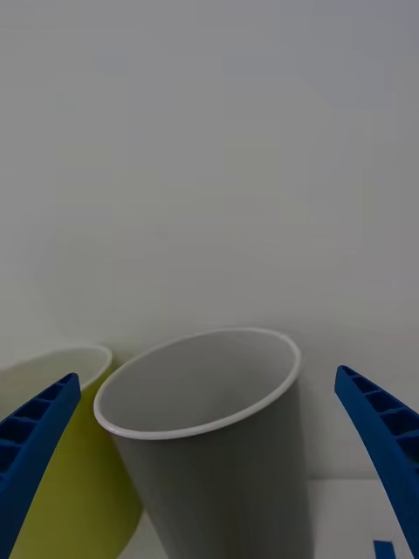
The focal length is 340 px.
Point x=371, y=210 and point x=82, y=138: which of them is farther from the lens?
point x=82, y=138

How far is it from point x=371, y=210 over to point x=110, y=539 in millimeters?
487 mm

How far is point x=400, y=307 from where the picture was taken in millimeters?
380 mm

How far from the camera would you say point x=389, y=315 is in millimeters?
385 mm

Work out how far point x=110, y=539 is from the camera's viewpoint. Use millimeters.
410 mm

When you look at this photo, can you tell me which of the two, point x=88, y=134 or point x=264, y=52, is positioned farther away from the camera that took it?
point x=88, y=134

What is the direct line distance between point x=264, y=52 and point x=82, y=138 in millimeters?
231 mm

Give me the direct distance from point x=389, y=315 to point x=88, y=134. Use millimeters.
414 mm

